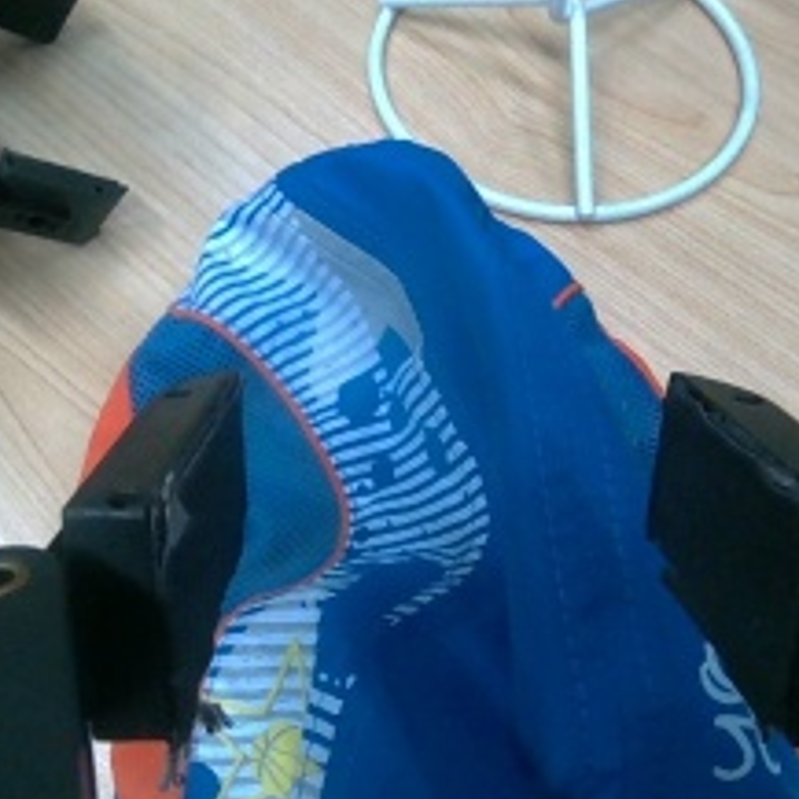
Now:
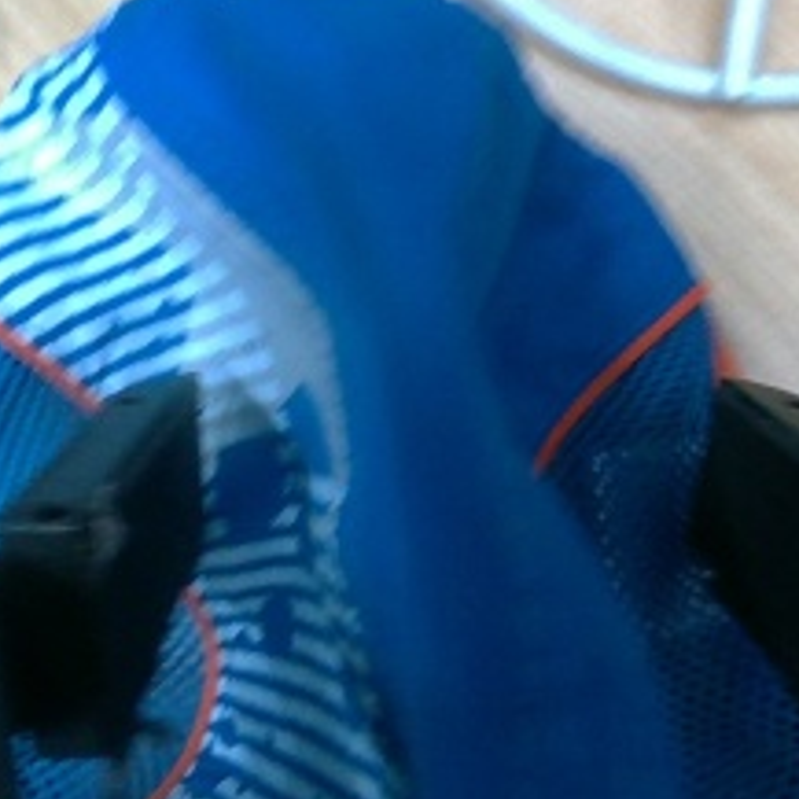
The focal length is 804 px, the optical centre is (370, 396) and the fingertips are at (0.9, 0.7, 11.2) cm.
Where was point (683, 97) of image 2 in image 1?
[559, 220]
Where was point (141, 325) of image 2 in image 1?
[293, 324]
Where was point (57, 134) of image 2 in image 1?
[245, 234]
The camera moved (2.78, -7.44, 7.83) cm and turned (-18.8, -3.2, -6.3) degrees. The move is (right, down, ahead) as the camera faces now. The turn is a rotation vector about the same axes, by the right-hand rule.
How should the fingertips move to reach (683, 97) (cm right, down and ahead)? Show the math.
In image 1: (559, 220)
Lens distortion: small
With the camera's turn undone = (559, 220) rotated by (18.8, 3.2, 6.3) degrees = (674, -66)
Parallax in y = -66 - 97 = -163 px
Pixels from centre = -66 - 396 = -462 px
Depth = (focal length × move down - pixels from centre × move ahead) / parallax = (804 × (-7.44) - (-462) × 7.83) / (-163) = (-5981.76 - (-3617.46)) / (-163) = -2364.3 / (-163) = 14.5 cm
Right of the camera = (x - centre x) × depth / focal length = (683 - 370) × 14.5 / 804 = 5.6 cm
Down from the camera = (y - centre y) × depth / focal length = (97 - 396) × 14.5 / 804 = -5.4 cm
Offset = (right, down, depth) - fingertips = (5.6, -5.4, 14.5) - (0.9, 0.7, 11.2) = (4.7, -6.1, 3.3) cm
Between the fingers? no
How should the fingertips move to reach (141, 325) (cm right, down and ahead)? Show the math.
In image 1: (293, 324)
Lens distortion: small
With the camera's turn undone = (293, 324) rotated by (18.8, 3.2, 6.3) degrees = (358, 34)
Parallax in y = 34 - 325 = -291 px
Pixels from centre = 34 - 396 = -362 px
Depth = (focal length × move down - pixels from centre × move ahead) / parallax = (804 × (-7.44) - (-362) × 7.83) / (-291) = (-5981.76 - (-2834.46)) / (-291) = -3147.3 / (-291) = 10.8 cm
Right of the camera = (x - centre x) × depth / focal length = (141 - 370) × 10.8 / 804 = -3.1 cm
Down from the camera = (y - centre y) × depth / focal length = (325 - 396) × 10.8 / 804 = -1.0 cm
Offset = (right, down, depth) - fingertips = (-3.1, -1.0, 10.8) - (0.9, 0.7, 11.2) = (-4.0, -1.7, -0.4) cm
Between the fingers? maybe
